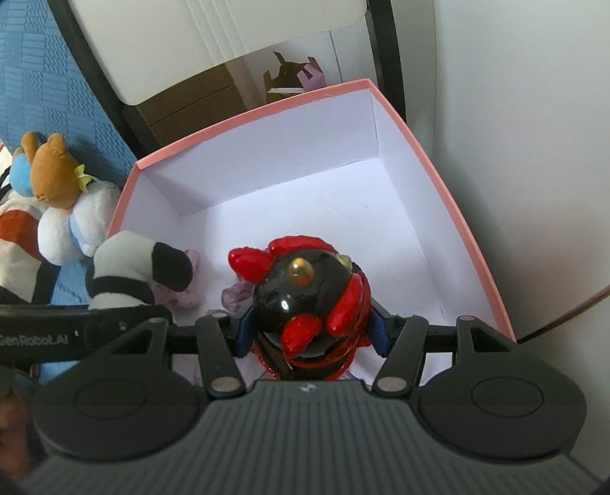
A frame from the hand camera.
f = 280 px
1. At what distance from the camera does pixel (430, 6) appear?
24.8 cm
2. Give me the range from the camera to pixel (269, 85).
87.5 cm
3. checking depth order, pixel (138, 188) or pixel (225, 92) nearer the camera?
Pixel (138, 188)
